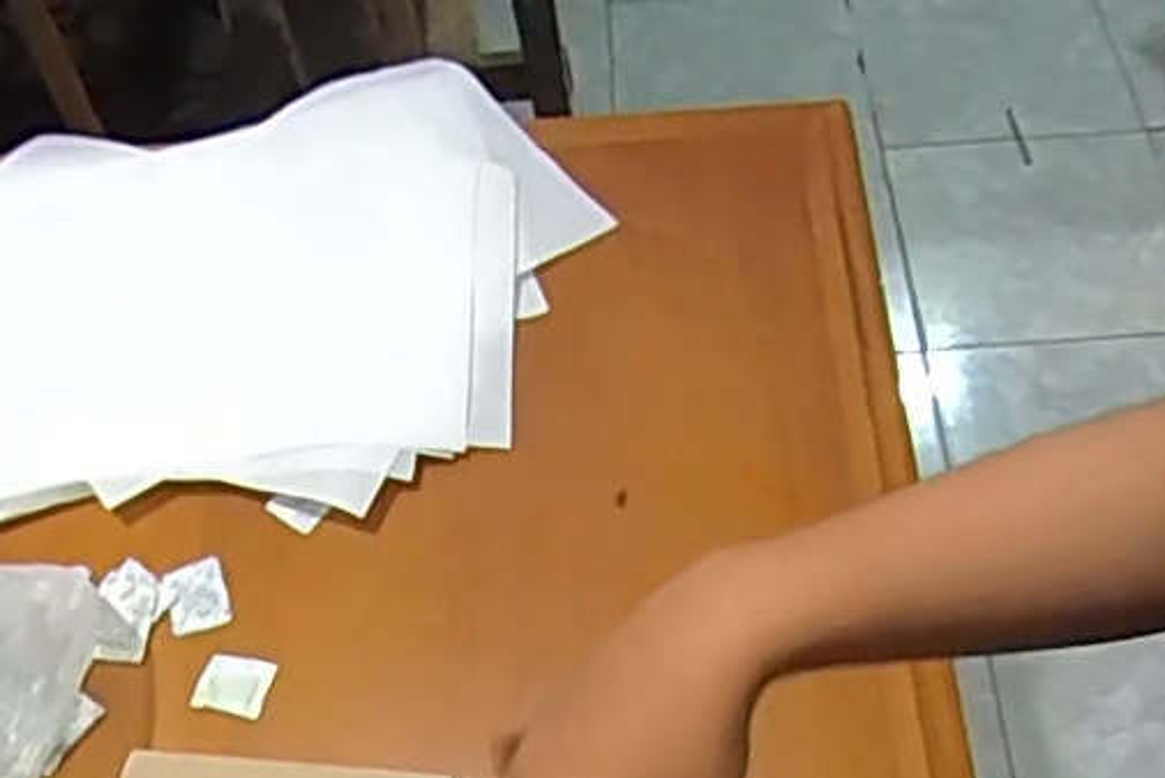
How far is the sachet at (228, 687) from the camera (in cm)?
64.9
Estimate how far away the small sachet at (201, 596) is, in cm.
67.7
